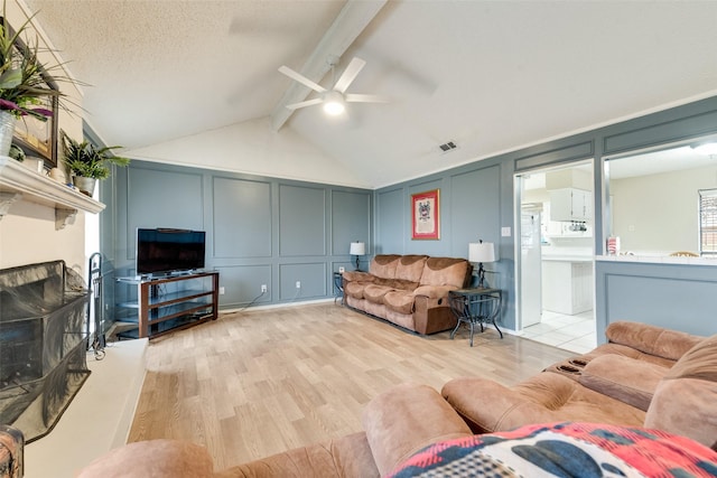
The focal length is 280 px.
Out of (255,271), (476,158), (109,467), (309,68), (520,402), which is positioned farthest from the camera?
(255,271)

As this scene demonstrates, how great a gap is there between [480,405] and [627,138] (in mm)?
3179

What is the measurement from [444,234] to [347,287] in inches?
71.9

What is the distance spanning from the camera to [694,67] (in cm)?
212

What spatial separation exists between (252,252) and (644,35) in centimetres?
506

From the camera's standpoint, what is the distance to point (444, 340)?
3352mm

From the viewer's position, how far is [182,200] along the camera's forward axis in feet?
14.1

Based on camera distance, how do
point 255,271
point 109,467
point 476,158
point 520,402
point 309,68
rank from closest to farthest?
point 109,467
point 520,402
point 309,68
point 476,158
point 255,271

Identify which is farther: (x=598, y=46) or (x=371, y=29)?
(x=371, y=29)

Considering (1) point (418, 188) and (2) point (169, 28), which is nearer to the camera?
(2) point (169, 28)

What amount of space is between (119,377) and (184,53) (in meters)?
2.50

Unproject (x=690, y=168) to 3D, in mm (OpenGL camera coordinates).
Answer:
(5378, 1143, -4566)

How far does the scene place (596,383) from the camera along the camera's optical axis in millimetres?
1330

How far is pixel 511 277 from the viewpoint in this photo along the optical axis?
3609 mm

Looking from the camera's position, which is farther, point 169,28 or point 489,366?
point 489,366

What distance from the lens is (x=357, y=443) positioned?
904 mm

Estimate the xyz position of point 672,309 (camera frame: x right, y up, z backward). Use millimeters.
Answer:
(2727, -612, -2447)

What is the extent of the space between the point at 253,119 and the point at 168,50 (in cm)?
271

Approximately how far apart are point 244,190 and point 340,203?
1822 mm

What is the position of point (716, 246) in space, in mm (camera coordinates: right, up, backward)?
(5602, -123, -4414)

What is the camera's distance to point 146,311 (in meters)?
3.26

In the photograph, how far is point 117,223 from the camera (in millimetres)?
3836

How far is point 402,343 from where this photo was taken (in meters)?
3.26
